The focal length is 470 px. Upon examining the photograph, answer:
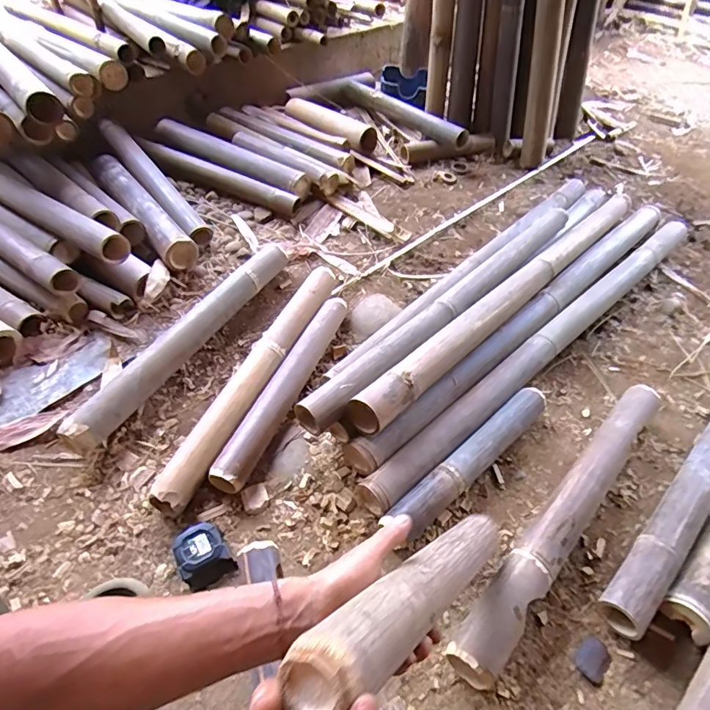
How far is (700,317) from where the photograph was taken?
1.119 metres

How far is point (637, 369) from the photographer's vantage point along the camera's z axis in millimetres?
982

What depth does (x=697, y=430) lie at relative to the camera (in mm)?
883

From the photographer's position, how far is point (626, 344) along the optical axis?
102.8 centimetres

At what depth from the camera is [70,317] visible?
0.931 m

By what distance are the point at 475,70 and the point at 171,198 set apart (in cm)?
108.2

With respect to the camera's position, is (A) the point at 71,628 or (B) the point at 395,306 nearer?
(A) the point at 71,628

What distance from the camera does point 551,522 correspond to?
674 millimetres

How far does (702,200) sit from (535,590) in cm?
150.2

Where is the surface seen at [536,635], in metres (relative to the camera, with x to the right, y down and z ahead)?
(0.249, 0.385, 0.640)

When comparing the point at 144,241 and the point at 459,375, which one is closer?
the point at 459,375

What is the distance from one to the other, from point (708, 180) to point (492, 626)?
1.731m

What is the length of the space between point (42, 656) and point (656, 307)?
50.04 inches

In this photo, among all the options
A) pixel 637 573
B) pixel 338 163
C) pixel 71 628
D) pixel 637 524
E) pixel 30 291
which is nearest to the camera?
pixel 71 628

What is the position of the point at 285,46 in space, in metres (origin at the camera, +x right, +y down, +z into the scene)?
(-0.240, -1.069, 1.617)

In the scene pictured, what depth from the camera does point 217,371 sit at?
35.74 inches

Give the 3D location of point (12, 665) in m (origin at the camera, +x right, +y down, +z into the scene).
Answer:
(-0.212, 0.193, 0.289)

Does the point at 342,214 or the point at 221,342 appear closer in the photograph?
the point at 221,342

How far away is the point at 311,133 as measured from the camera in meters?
1.464

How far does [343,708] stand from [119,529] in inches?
21.96

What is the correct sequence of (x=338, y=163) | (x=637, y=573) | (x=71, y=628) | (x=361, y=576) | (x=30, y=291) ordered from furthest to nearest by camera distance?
(x=338, y=163) > (x=30, y=291) > (x=637, y=573) > (x=361, y=576) > (x=71, y=628)

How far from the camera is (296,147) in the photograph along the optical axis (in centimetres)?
142.5

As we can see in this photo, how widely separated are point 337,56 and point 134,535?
70.63 inches
